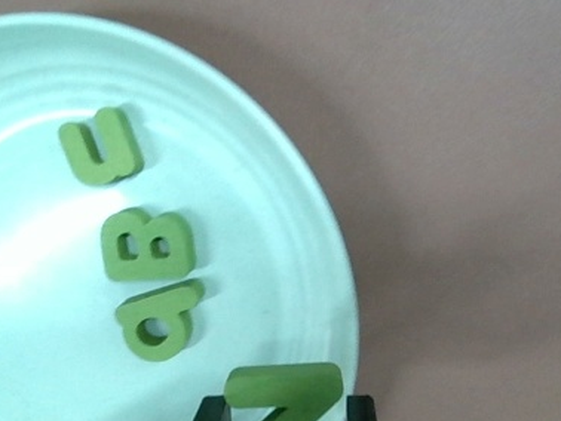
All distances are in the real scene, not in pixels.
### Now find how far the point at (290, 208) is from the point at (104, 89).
7.6 cm

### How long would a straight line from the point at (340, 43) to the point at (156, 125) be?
6.8 cm

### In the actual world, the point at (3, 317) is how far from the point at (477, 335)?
17.8 cm

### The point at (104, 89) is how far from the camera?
20.2 cm

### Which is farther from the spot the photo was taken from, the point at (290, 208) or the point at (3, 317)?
The point at (3, 317)

